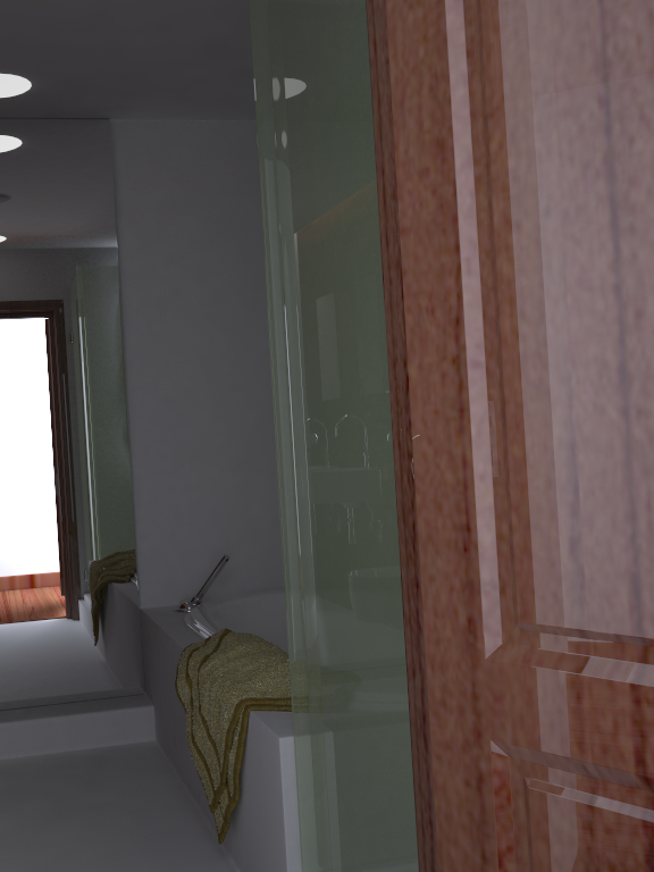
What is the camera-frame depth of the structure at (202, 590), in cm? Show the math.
Edge pixels: (228, 556), (179, 611)
Real size parallel to the image plane ≈ 27.3 cm
Size in the image = √((228 − 179)² + (611 − 556)²) = 74 px
Focal length ≈ 1010 px
Depth = focal length × real size ÷ size in the image = 1010 × 27.3 ÷ 74 = 372.6 cm
